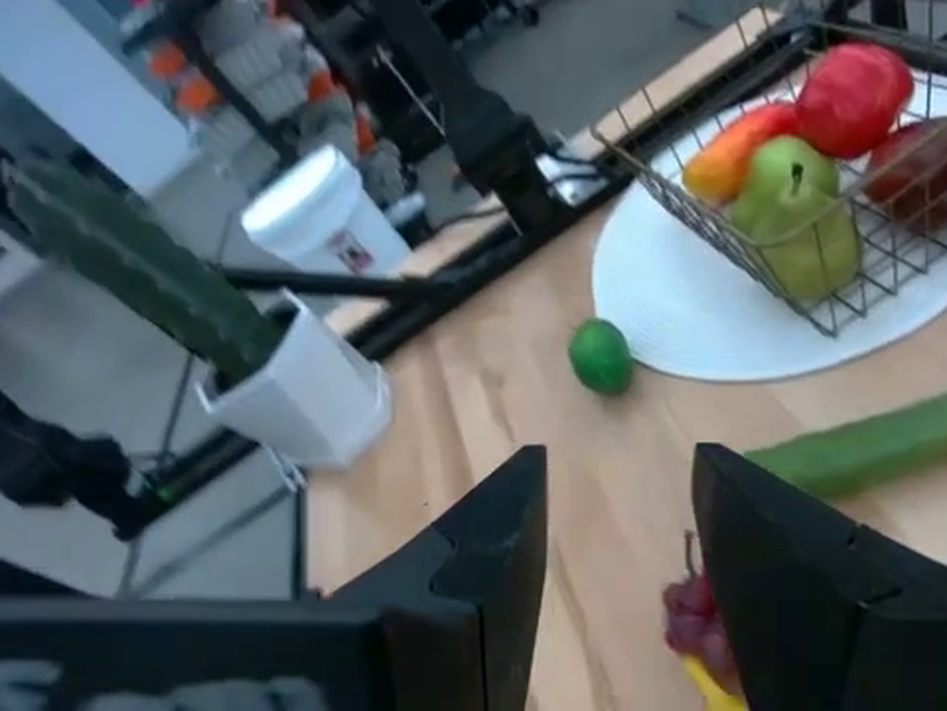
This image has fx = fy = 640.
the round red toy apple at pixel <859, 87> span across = 2.7 inches
